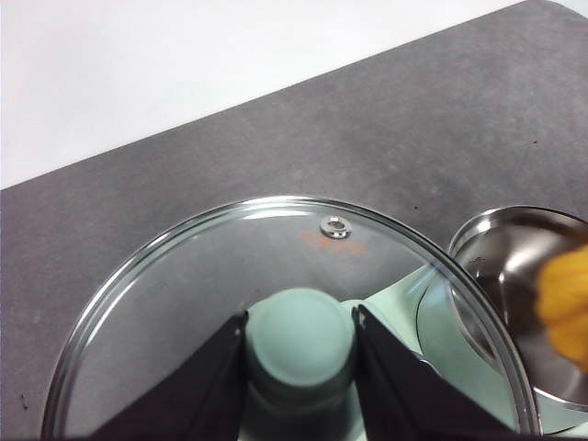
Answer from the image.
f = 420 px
[INFO] estimated 3D distance, pixel <211, 62> to pixel <235, 187> (millimeters): 169
[INFO] pixel <211, 62> distance to camera (millimeters): 548
[INFO] viewer distance to pixel <328, 393> (millimeters): 101
[INFO] pixel <84, 25> vs pixel <550, 360> closest: pixel <550, 360>
[INFO] pixel <234, 399> / pixel <328, 393> distance (millimeters): 23
[INFO] closest between pixel <199, 152> and pixel <234, 399>: pixel <234, 399>
